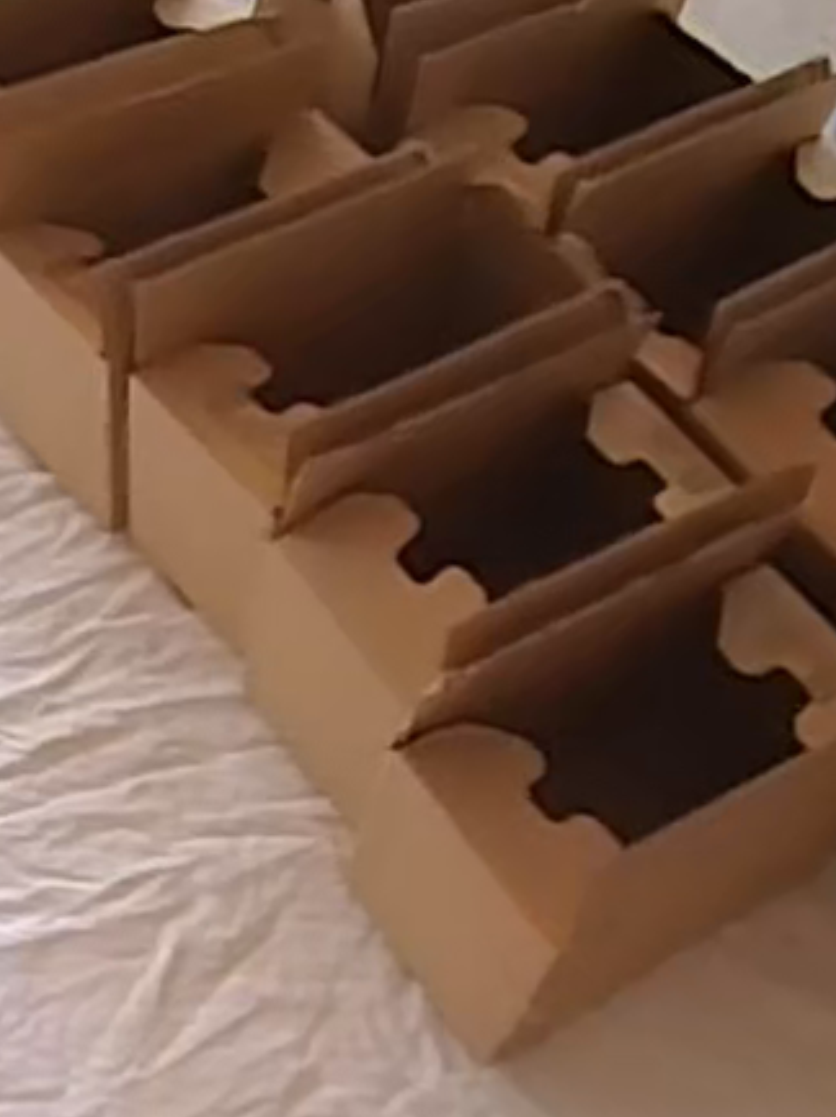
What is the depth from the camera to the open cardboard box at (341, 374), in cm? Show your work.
Opposite edges: (129, 536), (528, 216)
Real size across the view ≈ 24.4 cm
Apparent size = √((528 − 129)² + (536 − 216)²) = 511 px
Focal length ≈ 1780 px
Distance from the camera = focal length × real size / apparent size = 1780 × 24.4 / 511 = 85.0 cm
